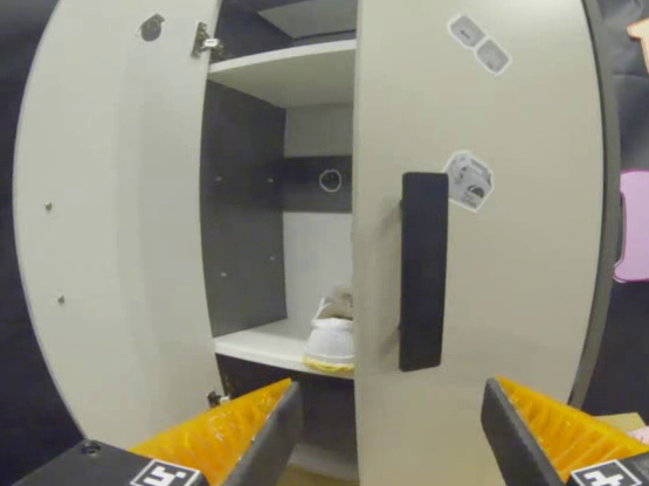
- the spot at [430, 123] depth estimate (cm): 27.7
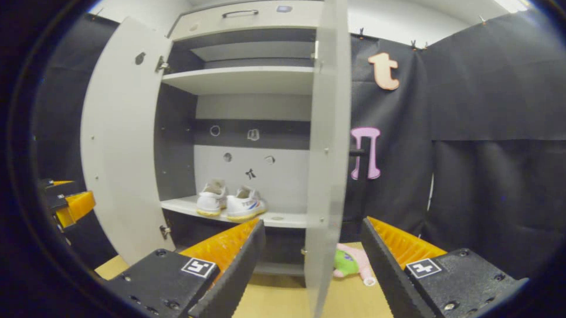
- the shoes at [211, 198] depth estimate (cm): 48.7
